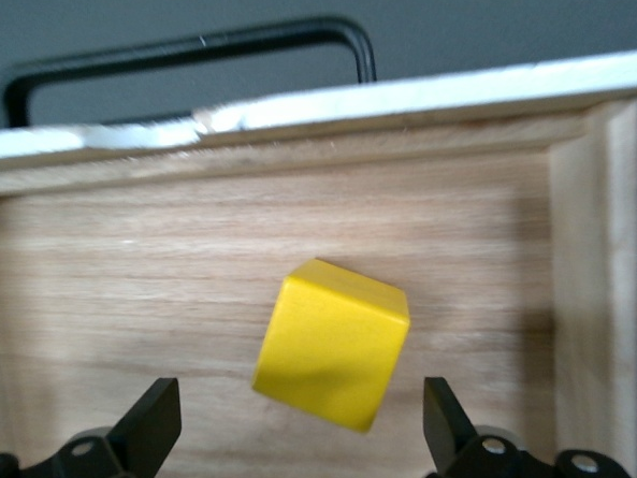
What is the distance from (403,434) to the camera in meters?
0.222

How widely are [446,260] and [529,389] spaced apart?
79mm

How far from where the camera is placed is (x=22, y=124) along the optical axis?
0.621 ft

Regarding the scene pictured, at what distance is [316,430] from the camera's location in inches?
9.04

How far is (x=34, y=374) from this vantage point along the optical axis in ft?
0.817

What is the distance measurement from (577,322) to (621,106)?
9.0 centimetres

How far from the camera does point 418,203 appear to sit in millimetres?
199

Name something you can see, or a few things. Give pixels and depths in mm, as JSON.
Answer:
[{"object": "drawer floor", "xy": [135, 287], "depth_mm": 230}, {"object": "block", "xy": [332, 343], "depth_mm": 167}]

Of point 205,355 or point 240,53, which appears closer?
point 240,53

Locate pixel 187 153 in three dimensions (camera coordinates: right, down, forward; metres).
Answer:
(-0.054, -0.035, 0.171)

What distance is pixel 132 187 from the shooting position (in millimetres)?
218

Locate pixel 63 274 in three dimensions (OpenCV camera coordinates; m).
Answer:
(-0.145, 0.020, 0.235)

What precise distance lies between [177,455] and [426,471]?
14.5 cm

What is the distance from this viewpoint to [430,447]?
0.454 feet

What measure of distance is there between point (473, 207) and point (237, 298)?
5.03 inches

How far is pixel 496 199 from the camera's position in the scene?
19.3 cm

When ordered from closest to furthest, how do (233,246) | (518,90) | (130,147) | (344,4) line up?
(518,90)
(130,147)
(233,246)
(344,4)

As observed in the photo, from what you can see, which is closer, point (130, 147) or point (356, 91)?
point (356, 91)
